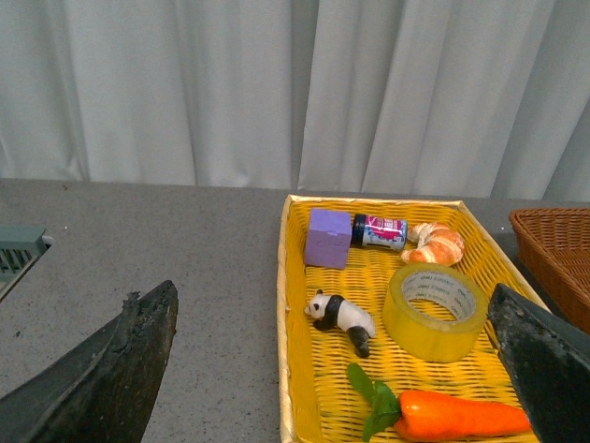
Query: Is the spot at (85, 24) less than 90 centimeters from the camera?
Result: yes
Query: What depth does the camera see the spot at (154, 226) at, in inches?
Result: It's about 24.0 inches away.
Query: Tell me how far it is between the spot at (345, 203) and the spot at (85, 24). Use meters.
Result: It comes to 0.494 meters.
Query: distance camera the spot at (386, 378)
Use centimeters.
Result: I'd estimate 38.7 centimeters.
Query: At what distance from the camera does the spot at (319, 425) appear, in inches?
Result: It's 13.0 inches away.
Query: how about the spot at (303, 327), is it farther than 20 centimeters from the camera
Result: yes
